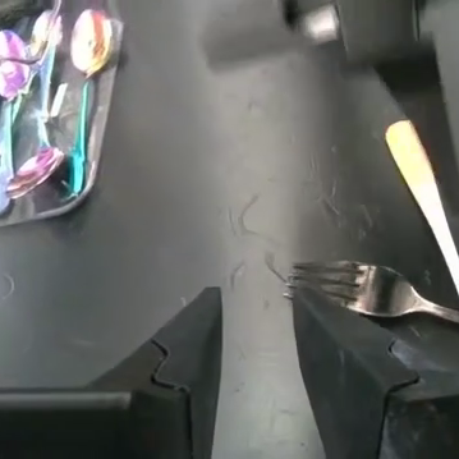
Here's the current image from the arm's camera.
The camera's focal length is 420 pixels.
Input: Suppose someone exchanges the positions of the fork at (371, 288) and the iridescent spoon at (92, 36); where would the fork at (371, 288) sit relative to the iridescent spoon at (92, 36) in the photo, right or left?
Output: Left
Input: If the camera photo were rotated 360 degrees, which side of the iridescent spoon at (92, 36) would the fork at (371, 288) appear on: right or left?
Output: Right
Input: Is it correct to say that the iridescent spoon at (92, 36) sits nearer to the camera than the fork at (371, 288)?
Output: No
